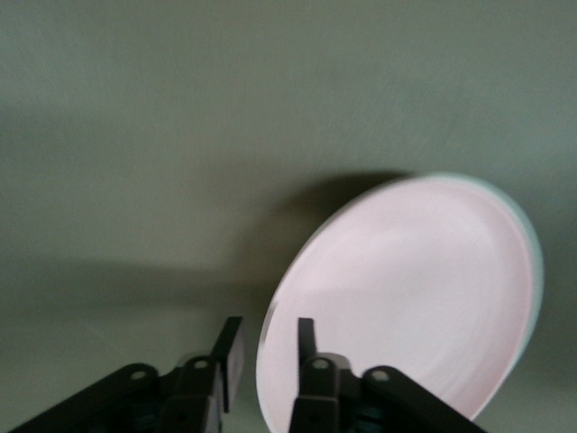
**Question:** the spot at pixel (41, 177) vs the spot at pixel (167, 314), which is further away
**Answer:** The spot at pixel (167, 314) is deeper.

**Question:** camera to the spot at pixel (290, 356) distance pls
**Answer:** Looks like 0.193 m.

**Question:** distance from the spot at pixel (105, 243) to the spot at pixel (41, 177)?
**Answer:** Approximately 0.044 m.

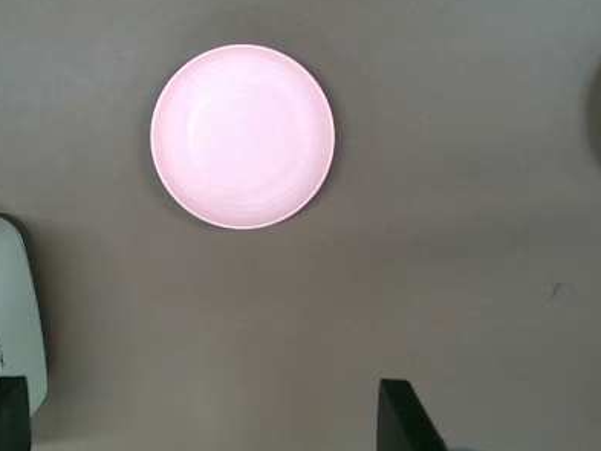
**Question:** camera to the spot at pixel (231, 80) distance pls
**Answer:** Looks like 0.638 m.

**Question:** distance from the spot at pixel (194, 11) to the spot at pixel (48, 379)?
**Answer:** Approximately 0.469 m.

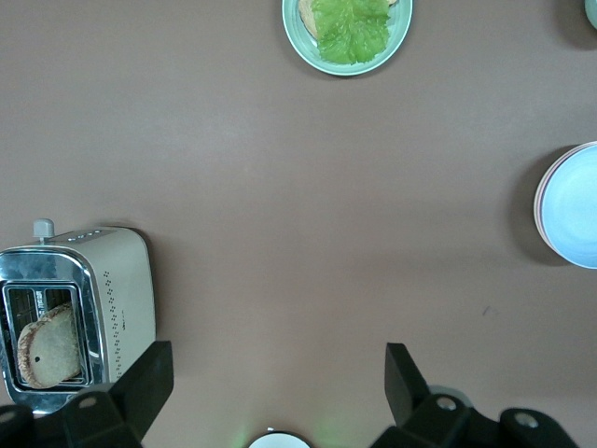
**Question:** camera to the spot at pixel (258, 35) distance pls
**Answer:** Looks like 0.579 m.

**Question:** distance from the spot at pixel (328, 20) to the spot at pixel (476, 52)?
**Answer:** Approximately 0.241 m.

